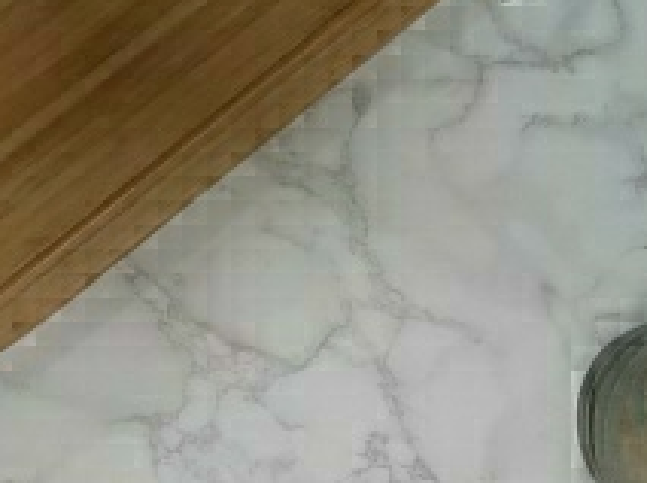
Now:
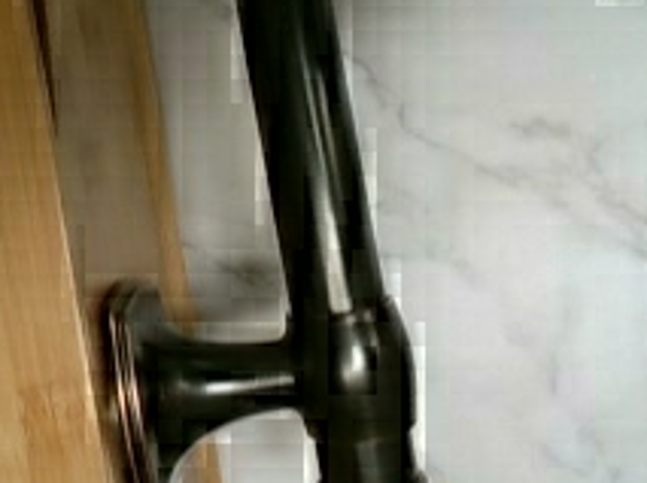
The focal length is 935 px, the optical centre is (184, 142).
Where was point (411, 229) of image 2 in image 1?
out of view
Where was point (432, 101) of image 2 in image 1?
out of view
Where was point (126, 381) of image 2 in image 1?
out of view
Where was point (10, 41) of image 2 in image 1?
out of view
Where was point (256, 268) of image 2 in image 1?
out of view
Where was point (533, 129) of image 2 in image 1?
out of view
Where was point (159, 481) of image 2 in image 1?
out of view
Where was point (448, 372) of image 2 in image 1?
out of view
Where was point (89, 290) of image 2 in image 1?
out of view
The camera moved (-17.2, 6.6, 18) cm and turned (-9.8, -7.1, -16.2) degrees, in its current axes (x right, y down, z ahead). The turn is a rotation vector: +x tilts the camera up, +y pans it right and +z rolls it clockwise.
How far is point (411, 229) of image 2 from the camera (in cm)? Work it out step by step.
Same point in image 1: out of view, so can't triangulate
Depth ~ 29.3 cm
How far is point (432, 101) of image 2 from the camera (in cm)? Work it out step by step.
Same point in image 1: out of view, so can't triangulate
Depth ~ 29.2 cm
